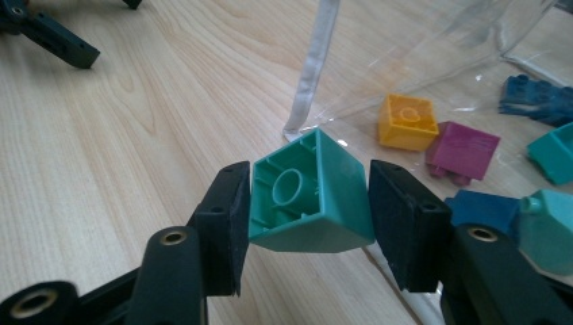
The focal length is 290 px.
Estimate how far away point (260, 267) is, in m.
0.153
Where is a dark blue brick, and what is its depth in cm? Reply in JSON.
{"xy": [484, 210], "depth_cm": 15.2}
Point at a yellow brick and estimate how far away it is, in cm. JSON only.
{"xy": [407, 122], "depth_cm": 19.0}
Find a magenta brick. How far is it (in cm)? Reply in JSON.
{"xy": [462, 152], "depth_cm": 18.1}
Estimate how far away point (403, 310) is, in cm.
14.6
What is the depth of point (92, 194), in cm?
16.9
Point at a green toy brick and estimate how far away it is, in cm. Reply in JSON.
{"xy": [311, 195], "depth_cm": 9.5}
